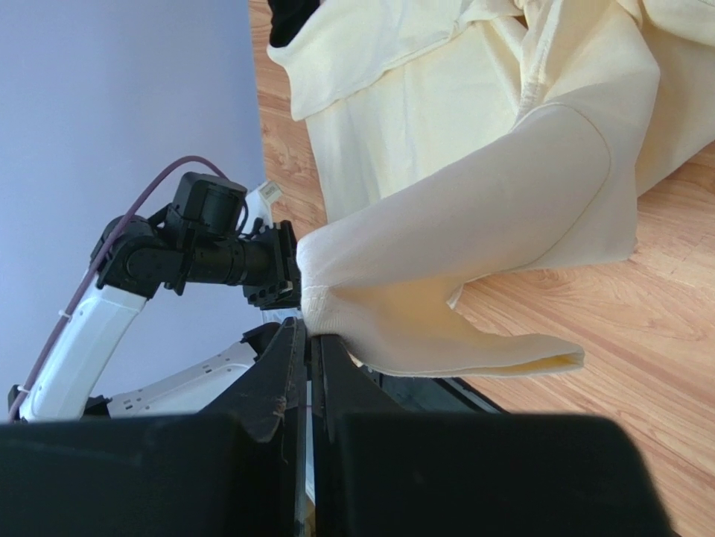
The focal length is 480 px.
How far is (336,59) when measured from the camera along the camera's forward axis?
56.5 centimetres

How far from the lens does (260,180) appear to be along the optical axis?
35.61 inches

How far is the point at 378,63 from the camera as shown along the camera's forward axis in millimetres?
509

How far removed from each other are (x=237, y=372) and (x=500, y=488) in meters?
0.618

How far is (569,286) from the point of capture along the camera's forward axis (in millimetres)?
401

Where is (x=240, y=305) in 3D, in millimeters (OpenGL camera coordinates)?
(-248, -77, -992)

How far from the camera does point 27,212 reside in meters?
0.691

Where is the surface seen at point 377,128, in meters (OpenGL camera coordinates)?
(0.022, 0.156, -0.540)

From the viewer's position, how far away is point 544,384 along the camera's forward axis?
1.481 ft

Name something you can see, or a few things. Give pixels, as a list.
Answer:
- cloth (469, 224)

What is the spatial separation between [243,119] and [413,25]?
1.541 ft

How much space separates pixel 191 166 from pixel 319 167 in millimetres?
286

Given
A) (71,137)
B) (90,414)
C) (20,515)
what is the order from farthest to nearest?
(71,137) > (90,414) > (20,515)

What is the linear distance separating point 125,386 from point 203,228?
572 mm

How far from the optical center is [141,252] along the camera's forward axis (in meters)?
0.455

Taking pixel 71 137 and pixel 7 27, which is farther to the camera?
pixel 71 137

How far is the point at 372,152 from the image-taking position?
56.0cm
